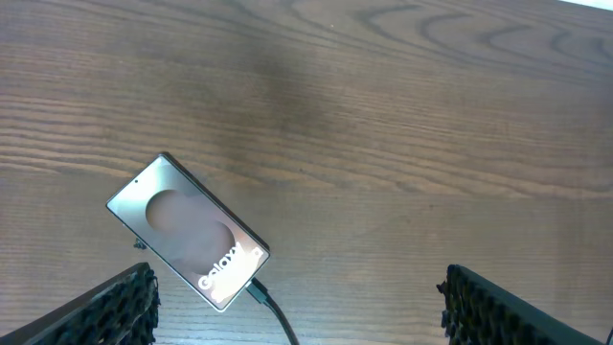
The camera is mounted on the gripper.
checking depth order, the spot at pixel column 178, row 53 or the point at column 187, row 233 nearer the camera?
It's the point at column 187, row 233.
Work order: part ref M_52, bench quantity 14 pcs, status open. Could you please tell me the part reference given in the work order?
The part reference is M_52.
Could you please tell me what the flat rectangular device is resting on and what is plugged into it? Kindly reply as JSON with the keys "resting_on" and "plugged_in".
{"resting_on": "brown wood-grain surface", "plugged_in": "black cable"}
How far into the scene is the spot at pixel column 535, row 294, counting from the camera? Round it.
0.40 metres, roughly.
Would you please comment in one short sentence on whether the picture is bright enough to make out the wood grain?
Yes, the lighting is bright enough for the wood grain to be seen clearly.
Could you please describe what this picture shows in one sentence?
A flat silver and black rectangular device marked "Galayou" or similar, with a black cable attached, lies on a brown wood-grain surface, with dark textured gripper fingers at the lower corners.
